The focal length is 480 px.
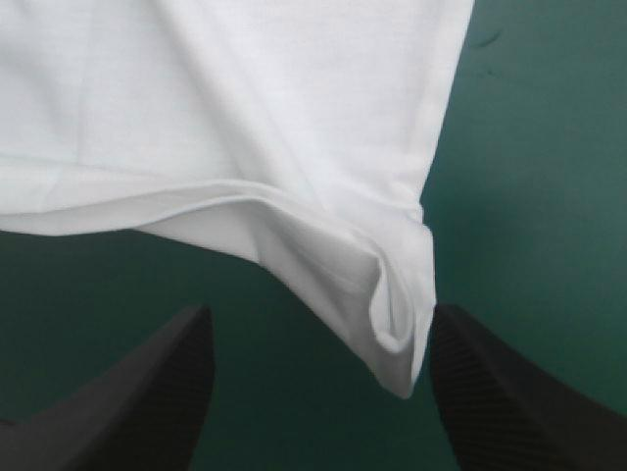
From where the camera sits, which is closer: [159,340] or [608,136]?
[159,340]

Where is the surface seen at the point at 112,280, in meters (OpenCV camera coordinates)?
(-0.086, 0.029, 0.209)

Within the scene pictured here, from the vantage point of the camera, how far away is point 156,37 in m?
0.180

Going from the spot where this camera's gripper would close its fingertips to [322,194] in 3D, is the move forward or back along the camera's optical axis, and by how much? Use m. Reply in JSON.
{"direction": "forward", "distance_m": 0.051}

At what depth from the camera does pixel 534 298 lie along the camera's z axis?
0.178 m

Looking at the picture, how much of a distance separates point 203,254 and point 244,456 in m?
0.093

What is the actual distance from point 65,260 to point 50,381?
0.061m

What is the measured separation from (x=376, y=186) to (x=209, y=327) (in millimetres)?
81

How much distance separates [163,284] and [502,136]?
14.5 centimetres

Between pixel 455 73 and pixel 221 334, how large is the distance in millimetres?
137

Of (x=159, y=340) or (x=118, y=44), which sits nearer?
(x=159, y=340)

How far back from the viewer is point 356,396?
0.653ft

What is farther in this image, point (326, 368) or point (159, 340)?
point (326, 368)

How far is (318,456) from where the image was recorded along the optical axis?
0.207m

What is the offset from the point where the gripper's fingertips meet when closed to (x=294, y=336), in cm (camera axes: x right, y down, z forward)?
(-0.9, 1.9, 7.6)

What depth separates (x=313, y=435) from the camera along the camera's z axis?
0.206 meters

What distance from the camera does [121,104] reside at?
0.188m

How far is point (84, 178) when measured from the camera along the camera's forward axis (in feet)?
0.640

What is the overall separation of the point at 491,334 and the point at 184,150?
0.128 meters

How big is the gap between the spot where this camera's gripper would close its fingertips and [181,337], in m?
0.037

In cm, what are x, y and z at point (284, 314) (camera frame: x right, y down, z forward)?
(-1.1, 4.1, 19.6)

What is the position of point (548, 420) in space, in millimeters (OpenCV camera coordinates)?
(34, 30, 71)

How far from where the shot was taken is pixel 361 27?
0.553 ft

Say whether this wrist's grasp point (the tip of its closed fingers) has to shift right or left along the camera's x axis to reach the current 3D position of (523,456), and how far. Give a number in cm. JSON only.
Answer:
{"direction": "right", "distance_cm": 3.0}

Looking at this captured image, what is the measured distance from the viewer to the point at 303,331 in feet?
0.648
